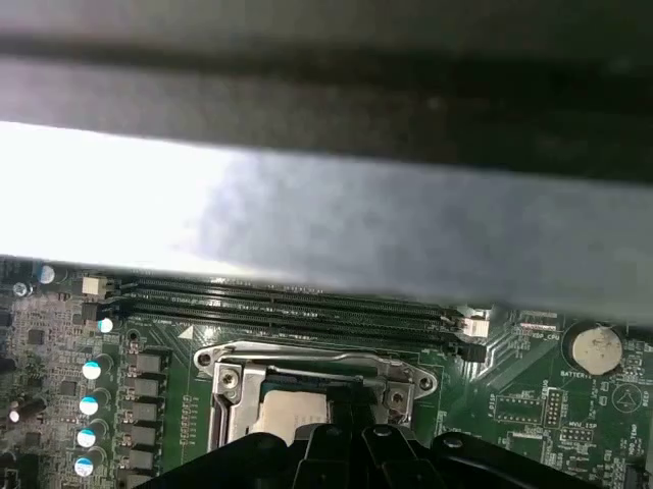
[request] Find the depth of pixel column 285, row 367. [millimetres] Roughly is fine.
[reply] 170
[request] depth of pixel column 352, row 326
[millimetres] Roughly is fine.
[reply] 170
[request] Please give distance of pixel column 352, row 326 from the cpu near column 288, row 412. [millimetres] Roughly is fine.
[reply] 44
[request] Looking at this photo, what's the depth of the cpu near column 288, row 412 in millimetres? Roughly is fine.
[reply] 166
[request] Find the depth of pixel column 436, row 321. [millimetres] Roughly is fine.
[reply] 168
[request] Quick sanity check: pixel column 227, row 406 more than 100 millimeters out from the camera? (Y/N)
[reply] Y
